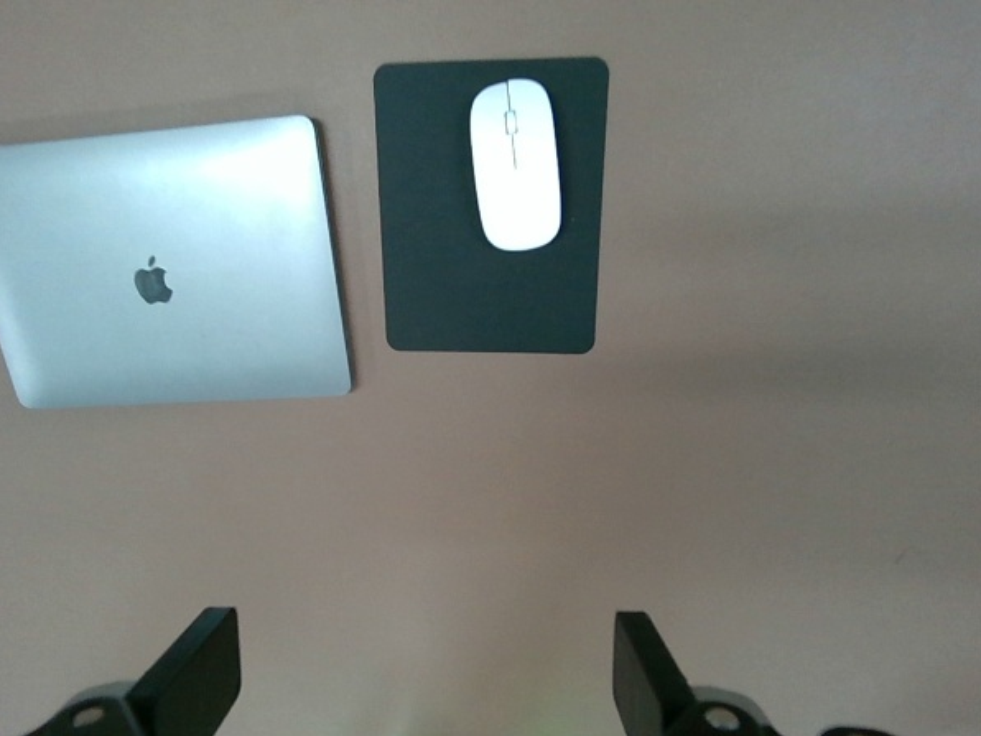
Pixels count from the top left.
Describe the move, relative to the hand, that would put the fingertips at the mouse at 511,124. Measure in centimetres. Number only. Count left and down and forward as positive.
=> -4.0, -22.7, 28.9
